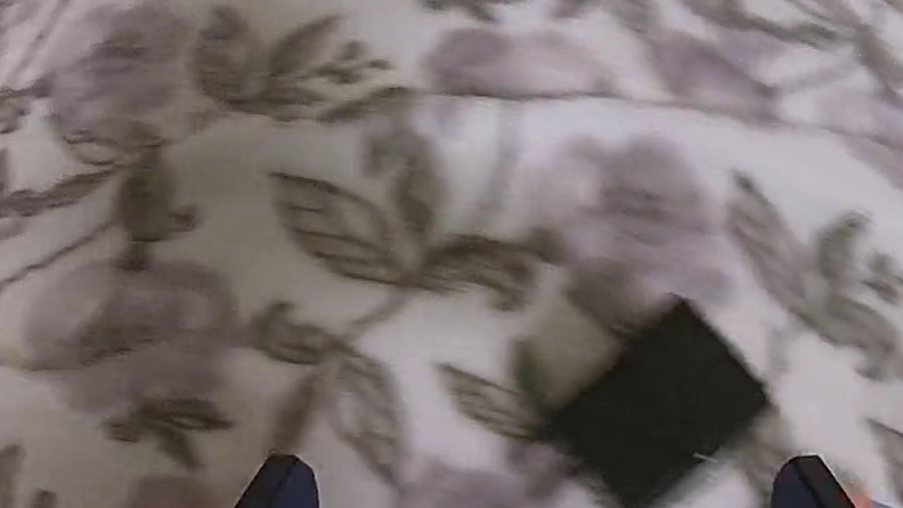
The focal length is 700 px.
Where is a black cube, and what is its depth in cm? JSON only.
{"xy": [655, 404], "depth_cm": 17.9}
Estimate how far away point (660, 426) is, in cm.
17.7
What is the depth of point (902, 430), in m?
0.213
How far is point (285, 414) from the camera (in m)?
0.189
